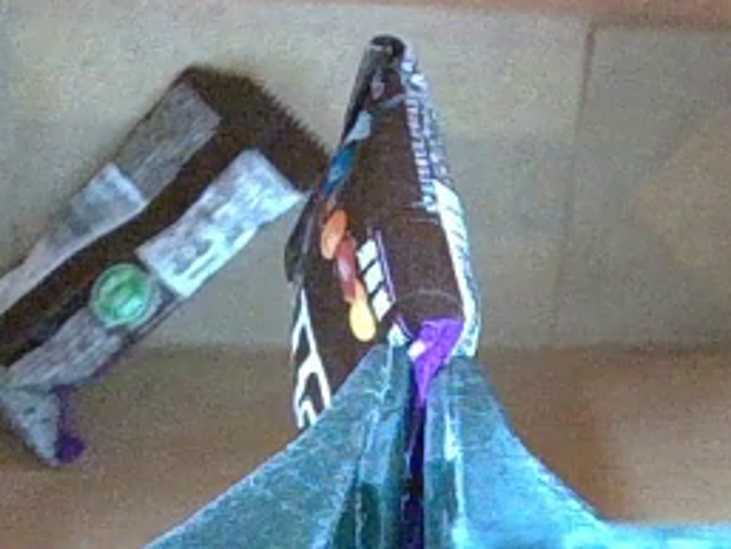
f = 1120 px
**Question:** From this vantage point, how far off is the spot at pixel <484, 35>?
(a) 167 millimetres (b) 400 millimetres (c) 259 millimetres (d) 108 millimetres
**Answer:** (b) 400 millimetres

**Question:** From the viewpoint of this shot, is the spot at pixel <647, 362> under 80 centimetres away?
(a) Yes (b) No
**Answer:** (a) Yes

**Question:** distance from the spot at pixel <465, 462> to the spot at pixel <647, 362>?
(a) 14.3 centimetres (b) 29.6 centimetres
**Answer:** (b) 29.6 centimetres

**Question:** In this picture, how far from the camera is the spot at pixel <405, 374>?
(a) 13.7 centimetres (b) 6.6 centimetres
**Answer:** (a) 13.7 centimetres

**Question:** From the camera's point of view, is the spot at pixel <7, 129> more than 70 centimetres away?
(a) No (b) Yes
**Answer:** (a) No

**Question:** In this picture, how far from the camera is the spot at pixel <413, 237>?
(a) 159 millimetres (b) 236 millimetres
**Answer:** (a) 159 millimetres

